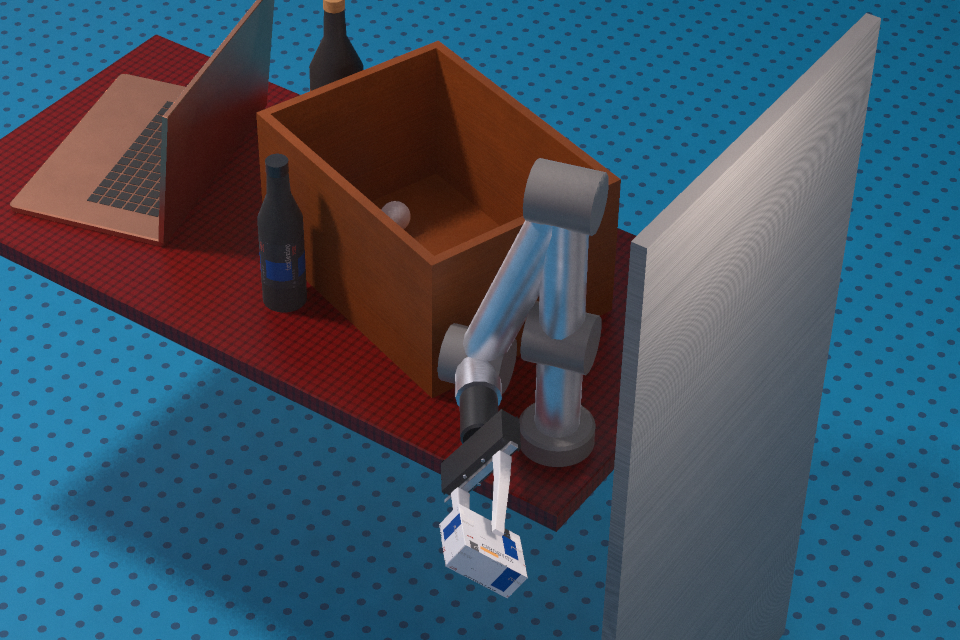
distance camera to the bottle at (281, 241) - 9.2 ft
distance camera to the point at (523, 440) - 8.7 ft
spatial distance the laptop at (127, 136) to the ball at (397, 213) - 1.5 ft
camera-to-point at (247, 449) distance - 11.9 ft
farther item, the laptop at (127, 136) vs the box at (482, 551) - the laptop
the ball at (397, 213) distance from lens - 9.8 ft
depth reading for the point at (437, 225) - 9.9 ft
the point at (384, 266) depth value - 8.9 ft
